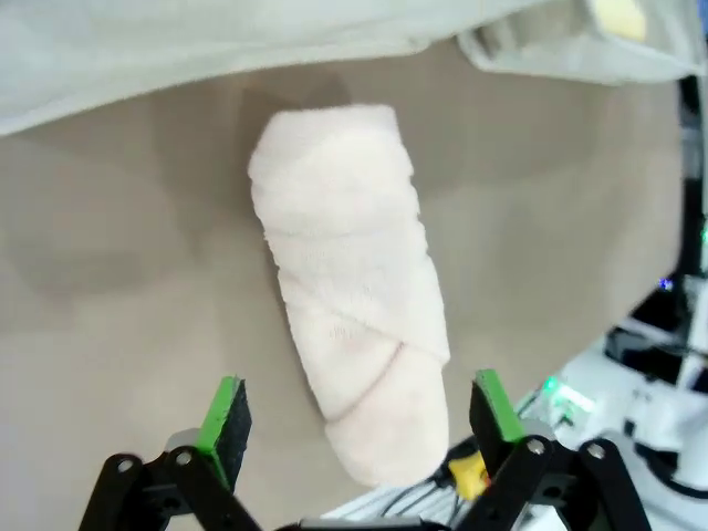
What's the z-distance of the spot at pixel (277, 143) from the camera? Somewhere near 6.4 in.
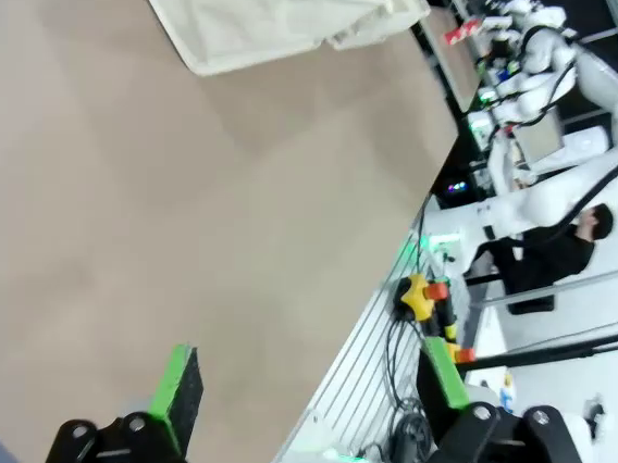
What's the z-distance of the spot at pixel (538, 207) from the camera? Somewhere near 32.7 in.
